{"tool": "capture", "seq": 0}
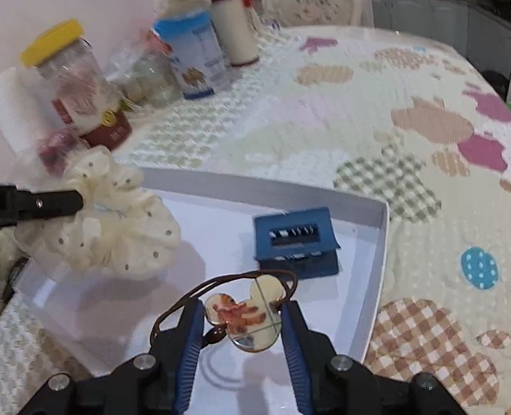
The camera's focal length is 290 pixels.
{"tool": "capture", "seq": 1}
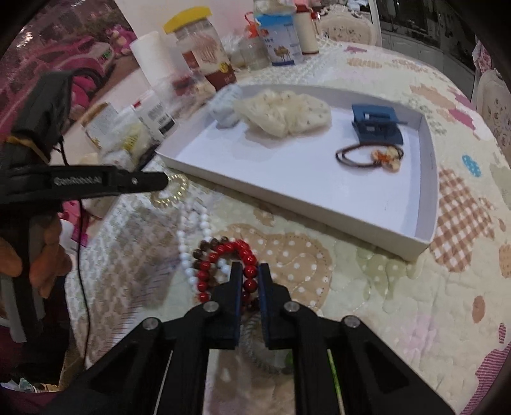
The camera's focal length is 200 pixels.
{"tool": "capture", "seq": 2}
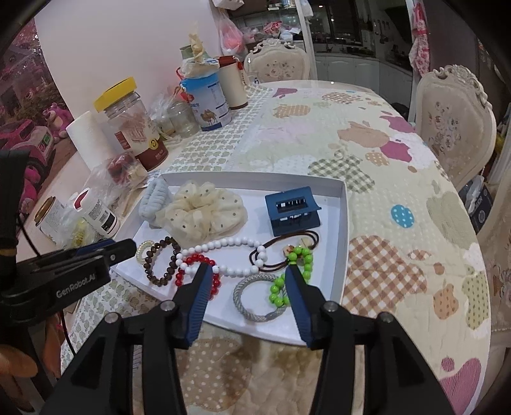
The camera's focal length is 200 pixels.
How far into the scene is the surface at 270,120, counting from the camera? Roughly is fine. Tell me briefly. It's 0.47 metres away.
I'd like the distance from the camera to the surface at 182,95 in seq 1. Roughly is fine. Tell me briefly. Its depth is about 0.36 metres.
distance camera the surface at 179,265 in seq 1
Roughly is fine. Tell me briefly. 0.18 metres, roughly.
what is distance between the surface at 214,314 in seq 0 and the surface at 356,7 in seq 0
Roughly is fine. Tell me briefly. Estimated: 1.50 metres.
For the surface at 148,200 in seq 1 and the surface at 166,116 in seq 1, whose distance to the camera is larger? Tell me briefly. It would be the surface at 166,116 in seq 1.
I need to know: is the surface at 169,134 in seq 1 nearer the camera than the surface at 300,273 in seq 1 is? No.
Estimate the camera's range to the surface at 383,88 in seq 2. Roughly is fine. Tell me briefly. 1.90 metres, roughly.
